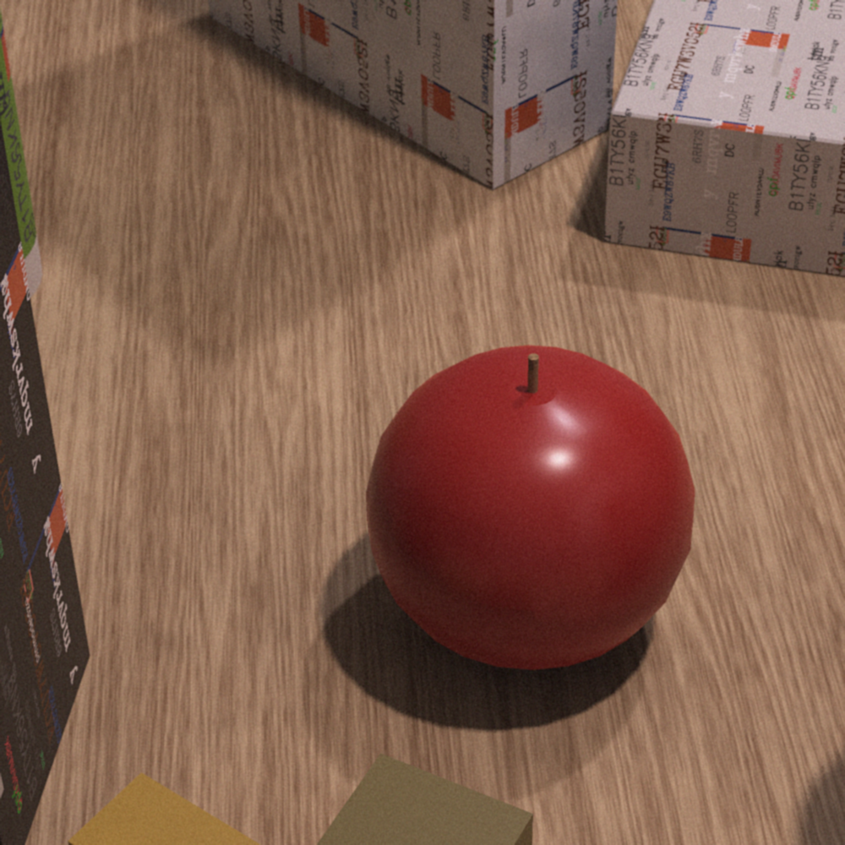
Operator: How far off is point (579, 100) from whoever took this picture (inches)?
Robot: roughly 28.3 in
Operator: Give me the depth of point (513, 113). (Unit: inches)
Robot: roughly 27.5 in
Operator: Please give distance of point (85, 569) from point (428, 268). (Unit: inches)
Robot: roughly 6.5 in
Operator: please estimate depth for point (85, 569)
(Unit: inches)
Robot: roughly 22.7 in
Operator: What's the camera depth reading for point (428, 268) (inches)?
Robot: roughly 26.7 in
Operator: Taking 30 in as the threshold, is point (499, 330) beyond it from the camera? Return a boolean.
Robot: false
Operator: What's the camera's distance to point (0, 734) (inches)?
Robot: roughly 18.9 in
